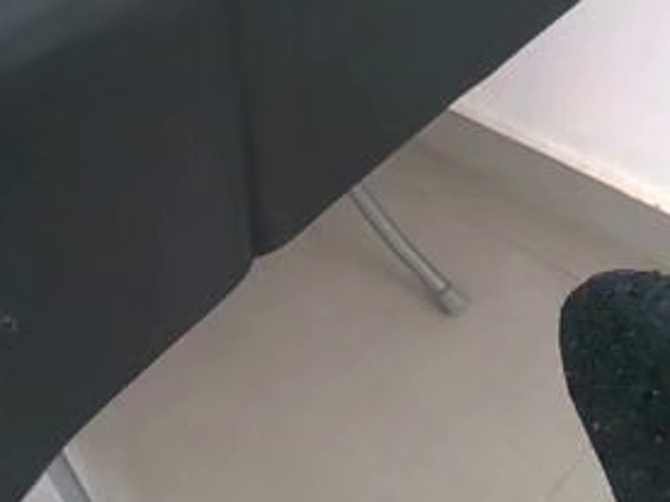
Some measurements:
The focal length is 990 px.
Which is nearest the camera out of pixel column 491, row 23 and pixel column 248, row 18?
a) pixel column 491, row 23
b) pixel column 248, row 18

b)

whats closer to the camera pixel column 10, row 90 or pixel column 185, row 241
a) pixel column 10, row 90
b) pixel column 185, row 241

a)

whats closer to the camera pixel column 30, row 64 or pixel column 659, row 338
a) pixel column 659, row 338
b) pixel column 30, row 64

a)

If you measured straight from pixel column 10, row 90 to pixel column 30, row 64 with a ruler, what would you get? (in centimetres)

0.8 cm

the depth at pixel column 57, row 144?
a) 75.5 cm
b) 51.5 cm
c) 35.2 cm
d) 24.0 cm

d)

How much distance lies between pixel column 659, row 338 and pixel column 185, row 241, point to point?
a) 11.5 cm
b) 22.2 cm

b)

